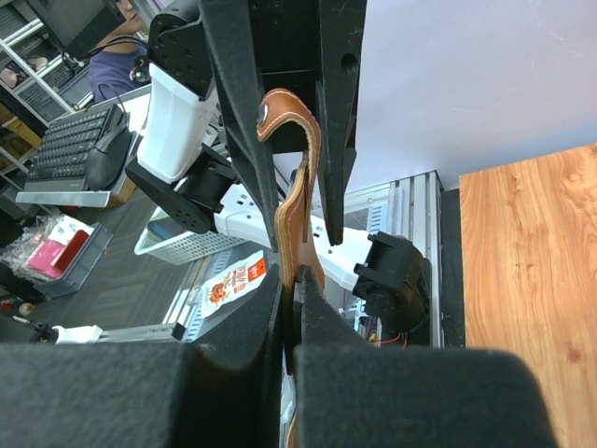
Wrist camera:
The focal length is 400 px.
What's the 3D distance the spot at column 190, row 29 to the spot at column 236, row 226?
Approximately 25.7 centimetres
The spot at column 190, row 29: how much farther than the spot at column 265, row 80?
Approximately 9.4 centimetres
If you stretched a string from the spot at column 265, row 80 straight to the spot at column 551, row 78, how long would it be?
Approximately 56.7 centimetres
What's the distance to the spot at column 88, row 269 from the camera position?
Approximately 338.9 centimetres
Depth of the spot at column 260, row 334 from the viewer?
Approximately 8.3 centimetres
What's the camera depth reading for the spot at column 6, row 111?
Approximately 395.7 centimetres
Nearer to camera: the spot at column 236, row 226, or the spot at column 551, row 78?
The spot at column 236, row 226
